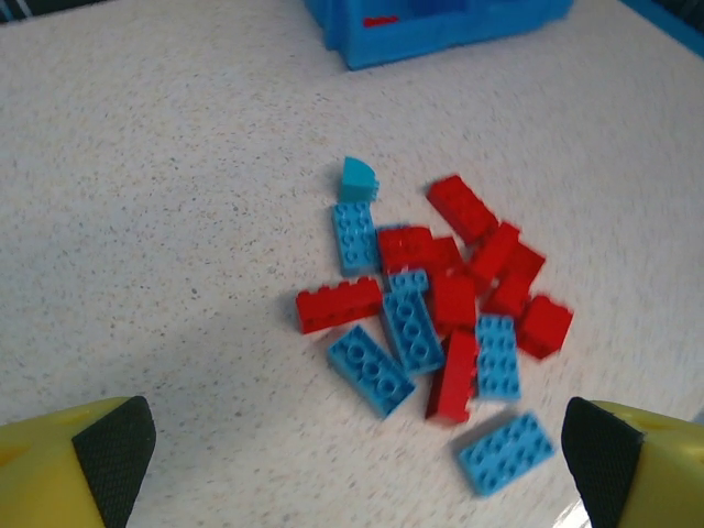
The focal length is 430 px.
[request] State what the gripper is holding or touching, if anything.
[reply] The gripper is not holding or touching anything.
[request] i need the depth for the point at [440, 33]
(Unit: m) Just the number.
[reply] 0.475
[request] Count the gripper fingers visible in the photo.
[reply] Two fingers.
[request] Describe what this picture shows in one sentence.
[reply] A loose pile of red and blue toy building bricks lies on a pale speckled surface, with a blue plastic container at the top edge and two yellow and black gripper fingers at the bottom corners.
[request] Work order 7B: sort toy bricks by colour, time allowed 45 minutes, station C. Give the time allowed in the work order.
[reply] The time allowed is 45 minutes.
